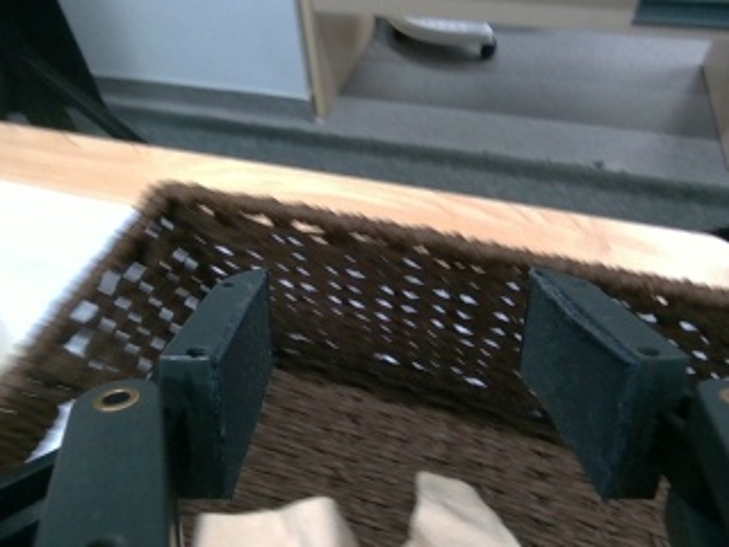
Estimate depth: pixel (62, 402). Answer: Approximately 173 mm
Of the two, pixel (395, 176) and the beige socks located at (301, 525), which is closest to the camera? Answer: The beige socks located at (301, 525)
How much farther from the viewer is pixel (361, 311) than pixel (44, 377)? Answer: Approximately 79 mm
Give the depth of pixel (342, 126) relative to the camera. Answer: Approximately 1494 mm
